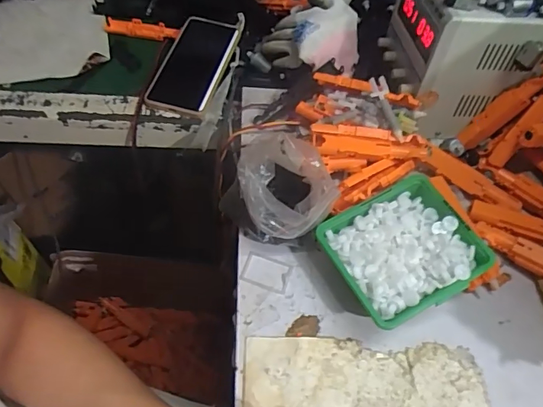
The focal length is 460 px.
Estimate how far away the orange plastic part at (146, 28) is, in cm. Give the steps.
Edge pixels: (105, 22), (178, 34)
Real size ≈ 10.7 cm
Size in the image = √((178 - 105)² + (34 - 22)²) = 74 px
Distance from the camera = focal length × real size / size in the image = 460 × 10.7 / 74 = 66.5 cm
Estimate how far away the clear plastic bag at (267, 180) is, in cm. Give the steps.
Edge pixels: (237, 163), (334, 203)
Real size ≈ 10.3 cm
Size in the image = √((334 - 237)² + (203 - 163)²) = 105 px
Distance from the camera = focal length × real size / size in the image = 460 × 10.3 / 105 = 45.1 cm
